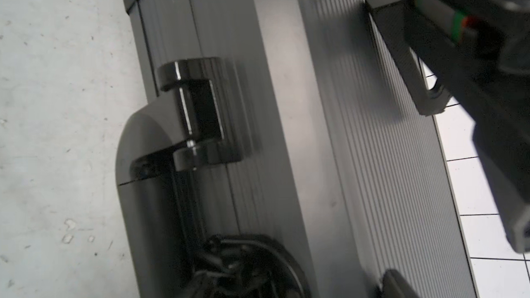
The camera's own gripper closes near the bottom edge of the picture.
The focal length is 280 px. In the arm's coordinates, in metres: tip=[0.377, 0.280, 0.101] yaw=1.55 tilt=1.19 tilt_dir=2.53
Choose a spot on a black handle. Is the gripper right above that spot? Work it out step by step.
Black handle: at (188, 108)
Where the gripper would land: (312, 289)
Error right in the picture ≈ -0.044 m
Error up in the picture ≈ 0.051 m
Picture right, in the arm's axes = (cos(yaw), sin(yaw)) = (cos(1.55), sin(1.55)) = (0.021, 1.000)
Picture up, in the arm's axes = (-sin(yaw), cos(yaw)) = (-1.000, 0.021)
Move = error right * picture right + error up * picture up = -0.044 * (0.021, 1.000) + 0.051 * (-1.000, 0.021) = (-0.052, -0.043) m
Goal = tip + move = (0.377, 0.280) + (-0.052, -0.043) = (0.325, 0.237) m
Distance to move = sqrt((-0.052)^2 + (-0.043)^2) = 0.067 m
Lined up (within 0.02 m)? 0.067 >= 0.02, so no
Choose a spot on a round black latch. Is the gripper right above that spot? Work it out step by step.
Round black latch: at (257, 288)
Where the gripper would land: (312, 289)
Error right in the picture ≈ -0.020 m
Error up in the picture ≈ 0.002 m
Picture right, in the arm's axes = (cos(yaw), sin(yaw)) = (cos(1.55), sin(1.55)) = (0.021, 1.000)
Picture up, in the arm's axes = (-sin(yaw), cos(yaw)) = (-1.000, 0.021)
Move = error right * picture right + error up * picture up = -0.020 * (0.021, 1.000) + 0.002 * (-1.000, 0.021) = (-0.002, -0.020) m
Goal = tip + move = (0.377, 0.280) + (-0.002, -0.020) = (0.375, 0.260) m
Distance to move = sqrt((-0.002)^2 + (-0.020)^2) = 0.02010 m
Lined up (within 0.02 m)? 0.02010 >= 0.02, so no
